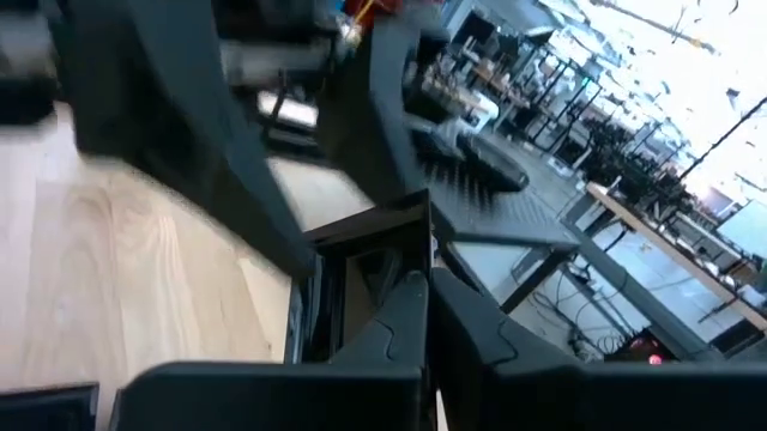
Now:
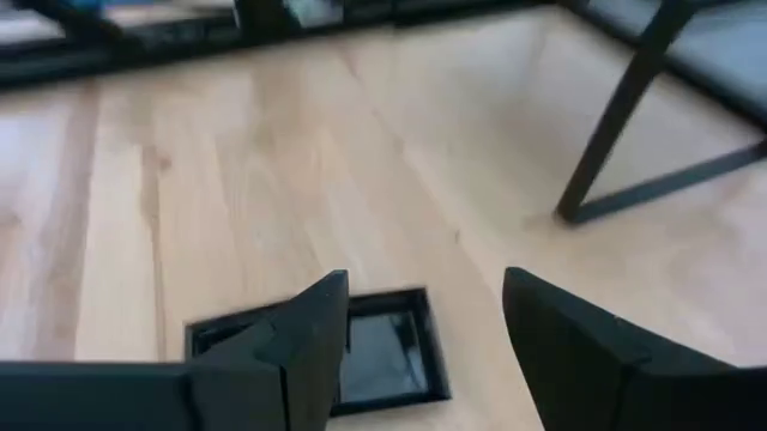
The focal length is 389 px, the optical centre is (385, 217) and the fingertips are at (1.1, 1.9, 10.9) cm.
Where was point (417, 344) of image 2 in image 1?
out of view
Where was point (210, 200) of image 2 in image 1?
[8, 255]
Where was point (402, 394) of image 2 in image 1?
out of view
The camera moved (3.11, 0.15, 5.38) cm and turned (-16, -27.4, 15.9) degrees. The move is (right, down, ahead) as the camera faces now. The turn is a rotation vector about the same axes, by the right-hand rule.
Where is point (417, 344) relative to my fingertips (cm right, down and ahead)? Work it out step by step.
Match in image 1: out of view, so can't triangulate
Estimated depth ≈ 21.0 cm
Right of the camera = (x − centre x) × depth / focal length = (417 − 385) × 21.0 / 389 = 1.7 cm
Down from the camera = (y − centre y) × depth / focal length = (344 − 217) × 21.0 / 389 = 6.9 cm
Offset = (right, down, depth) − fingertips = (1.7, 6.9, 21.0) − (1.1, 1.9, 10.9) = (0.6, 5.0, 10.1) cm
Between the fingers? no
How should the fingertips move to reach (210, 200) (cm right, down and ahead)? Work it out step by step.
Match in image 1: (8, 255)
Lens distortion: small
Without the rotation = (8, 255) rotated by (16, 27.4, -15.9) degrees = (274, 204)
Shift in x = 274 − 210 = 64 px
Pixels from centre = 274 − 385 = -111 px
Depth = (focal length × move right − pixels from centre × move ahead) / shift = (389 × 3.11 − (-111) × 5.38) / 64 = (1209.79 − (-597.18)) / 64 = 1806.97 / 64 = 28.2 cm
Right of the camera = (x − centre x) × depth / focal length = (210 − 385) × 28.2 / 389 = -12.7 cm
Down from the camera = (y − centre y) × depth / focal length = (200 − 217) × 28.2 / 389 = -1.2 cm
Offset = (right, down, depth) − fingertips = (-12.7, -1.2, 28.2) − (1.1, 1.9, 10.9) = (-13.8, -3.1, 17.3) cm
Between the fingers? no
